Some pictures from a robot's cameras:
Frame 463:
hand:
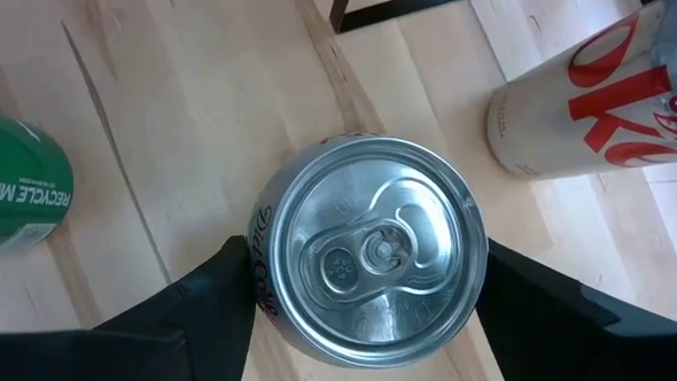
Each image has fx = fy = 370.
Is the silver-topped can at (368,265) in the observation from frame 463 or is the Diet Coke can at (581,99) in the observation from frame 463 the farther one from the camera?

The Diet Coke can is deeper.

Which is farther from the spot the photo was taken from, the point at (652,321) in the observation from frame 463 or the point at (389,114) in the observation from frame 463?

The point at (389,114) in the observation from frame 463 is the farther one.

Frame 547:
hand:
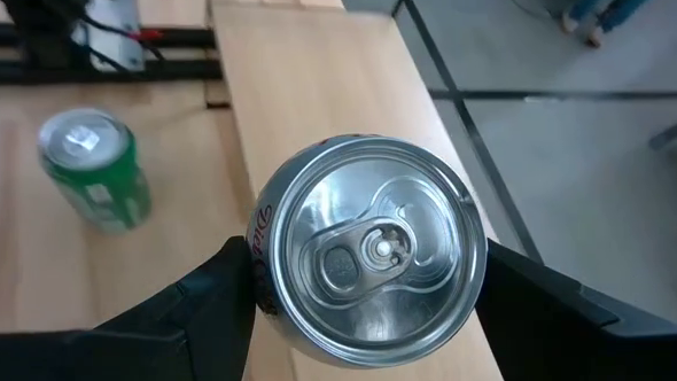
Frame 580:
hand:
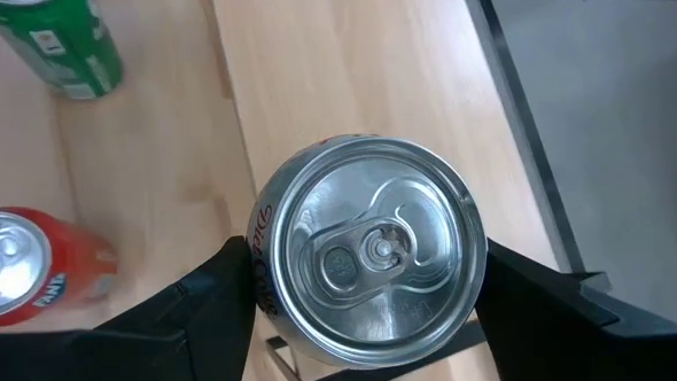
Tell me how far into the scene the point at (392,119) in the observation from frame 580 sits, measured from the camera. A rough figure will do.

10 inches from the camera.

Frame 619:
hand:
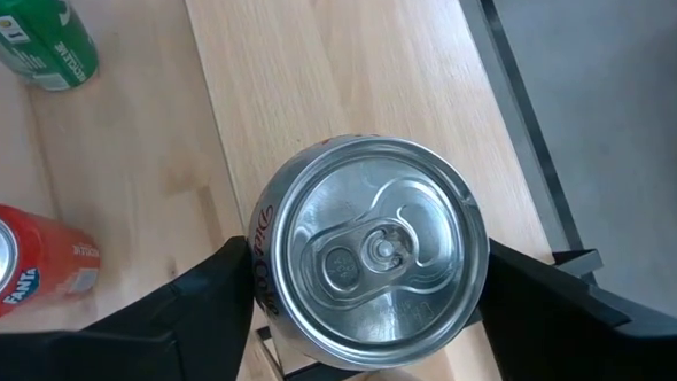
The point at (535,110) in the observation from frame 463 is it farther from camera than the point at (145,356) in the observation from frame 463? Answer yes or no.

yes

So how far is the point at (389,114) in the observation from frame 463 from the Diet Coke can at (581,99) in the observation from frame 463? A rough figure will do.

Looks like 4 inches.

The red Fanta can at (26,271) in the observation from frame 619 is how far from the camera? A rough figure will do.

About 8 inches from the camera.

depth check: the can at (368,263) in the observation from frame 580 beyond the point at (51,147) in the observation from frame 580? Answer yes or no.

no

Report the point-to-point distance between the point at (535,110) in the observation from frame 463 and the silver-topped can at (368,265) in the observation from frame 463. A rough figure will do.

I'd say 6 inches.

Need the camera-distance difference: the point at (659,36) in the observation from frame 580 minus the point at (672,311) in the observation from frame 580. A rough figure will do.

About 19 inches further away.

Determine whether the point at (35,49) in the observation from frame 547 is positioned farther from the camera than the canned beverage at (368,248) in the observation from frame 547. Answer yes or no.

yes

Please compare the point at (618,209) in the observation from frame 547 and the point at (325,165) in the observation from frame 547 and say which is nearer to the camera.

The closer one is the point at (325,165) in the observation from frame 547.

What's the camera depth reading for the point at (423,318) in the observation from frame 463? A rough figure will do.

Its depth is about 4 inches.

